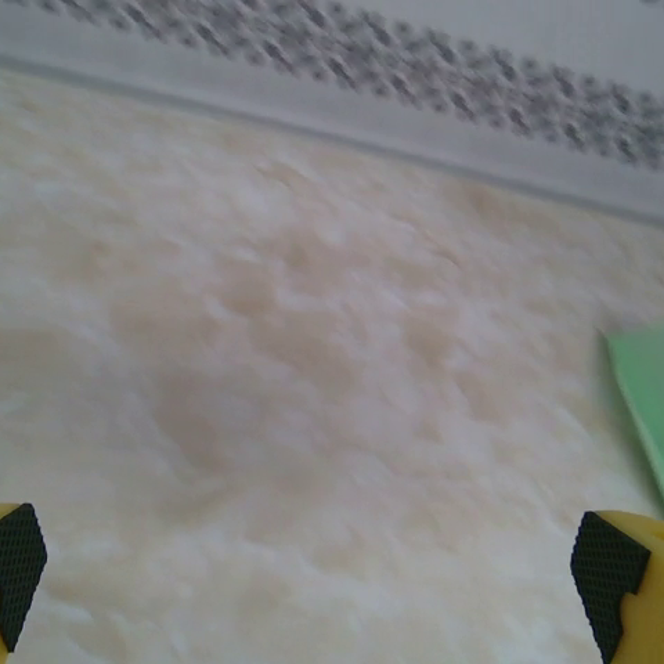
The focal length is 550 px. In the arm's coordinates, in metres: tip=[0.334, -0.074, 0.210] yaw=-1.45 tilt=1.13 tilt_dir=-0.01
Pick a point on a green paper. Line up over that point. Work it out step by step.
Green paper: at (661, 360)
Spot straight below the gripper: below the image
Error right in the image ≈ 0.329 m
Error up in the image ≈ 0.210 m
Image right, in the arm's axes = (cos(yaw), sin(yaw)) = (cos(-1.45), sin(-1.45)) = (0.121, -0.993)
Image up, in the arm's axes = (-sin(yaw), cos(yaw)) = (0.993, 0.121)
Move = error right × image right + error up × image up = 0.329 × (0.121, -0.993) + 0.210 × (0.993, 0.121) = (0.248, -0.301) m
Goal = tip + move = (0.334, -0.074) + (0.248, -0.301) = (0.582, -0.375) m
Length of the move = √(0.248² + (-0.301)²) = 0.390 m
Already lined up (within 0.02 m)? 0.390 ≥ 0.02, so no
